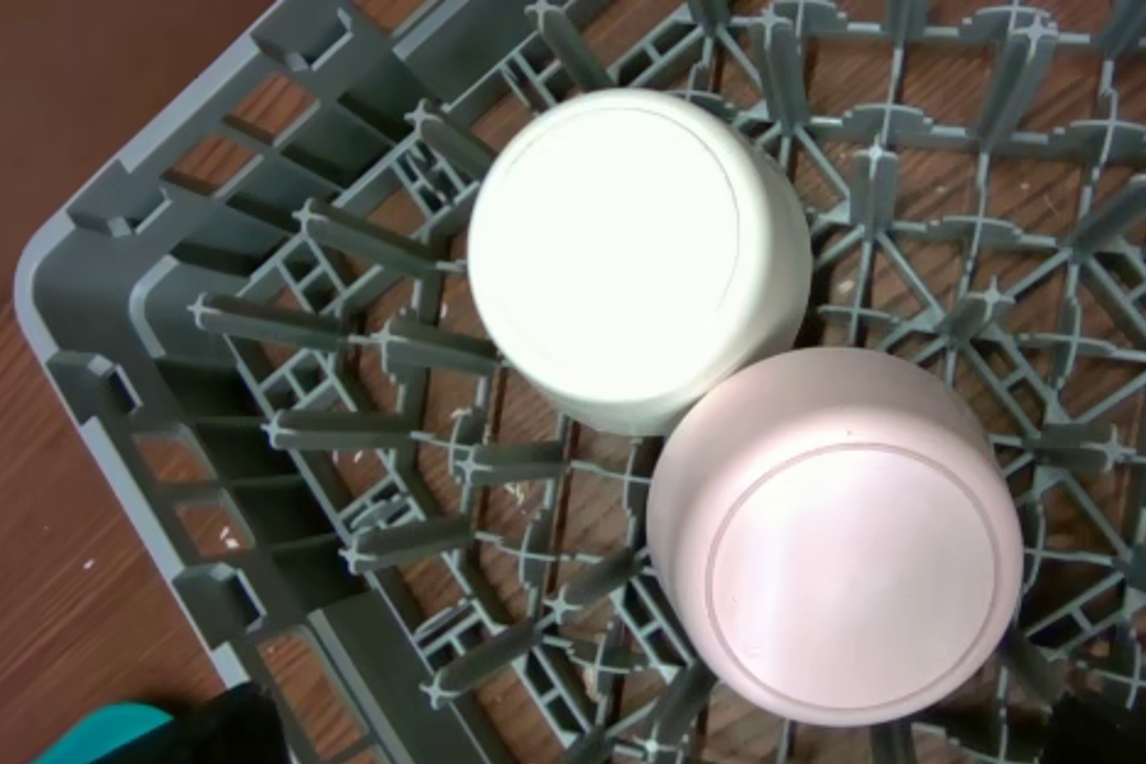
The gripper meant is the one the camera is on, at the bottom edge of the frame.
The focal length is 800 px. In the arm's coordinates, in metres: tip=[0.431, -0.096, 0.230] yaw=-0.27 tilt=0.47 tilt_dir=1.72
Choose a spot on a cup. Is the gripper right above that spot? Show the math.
Cup: pixel (833, 535)
Spot straight below the gripper: (756, 564)
Offset right in the image ≈ 0.020 m
Offset up in the image ≈ 0.009 m
Image right, in the arm's axes = (cos(yaw), sin(yaw)) = (cos(-0.27), sin(-0.27)) = (0.964, -0.267)
Image up, in the arm's axes = (-sin(yaw), cos(yaw)) = (0.267, 0.964)
Move = offset right * image right + offset up * image up = 0.020 * (0.964, -0.267) + 0.009 * (0.267, 0.964) = (0.022, 0.003) m
Goal = tip + move = (0.431, -0.096) + (0.022, 0.003) = (0.453, -0.093) m
Distance to move = sqrt(0.022^2 + 0.003^2) = 0.022 m
Lined up (within 0.02 m)? 0.022 >= 0.02, so no
